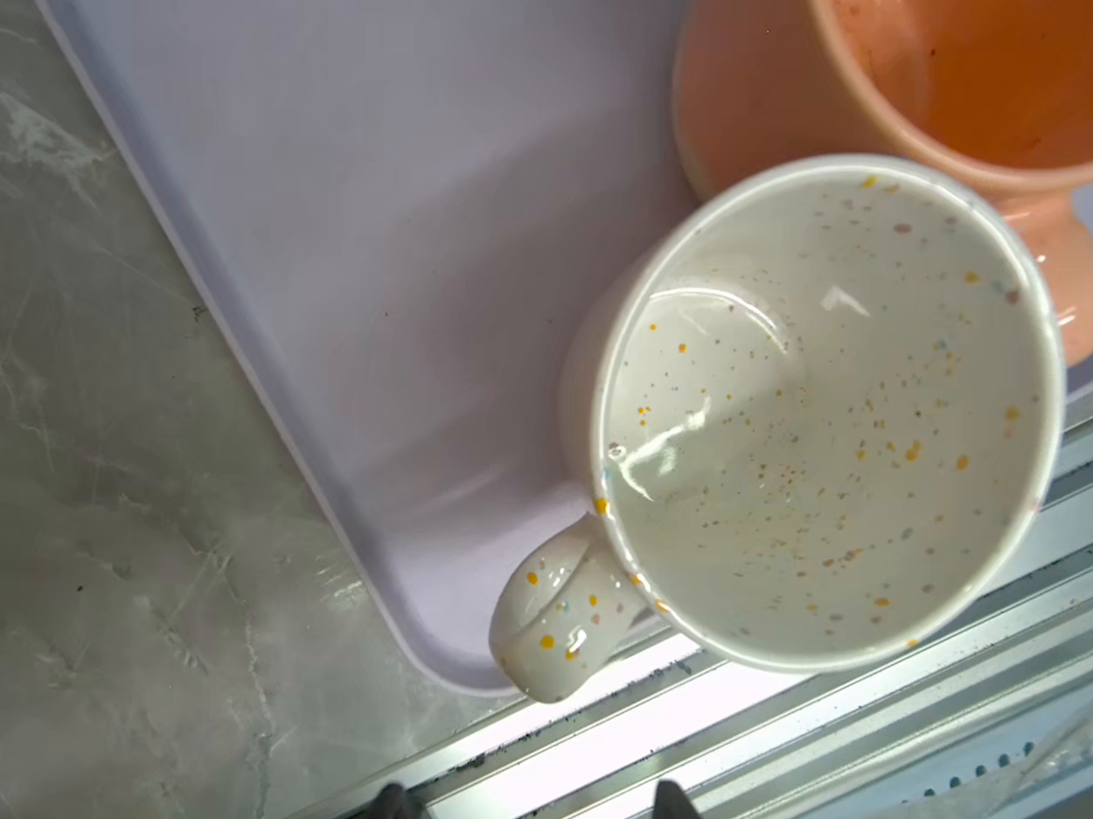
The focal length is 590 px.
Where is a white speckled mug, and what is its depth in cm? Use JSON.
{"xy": [811, 395], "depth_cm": 18.9}
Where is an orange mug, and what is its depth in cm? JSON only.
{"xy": [1020, 79], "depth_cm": 14.6}
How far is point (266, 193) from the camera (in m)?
0.18
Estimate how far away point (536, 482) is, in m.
0.20
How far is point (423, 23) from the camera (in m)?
0.18
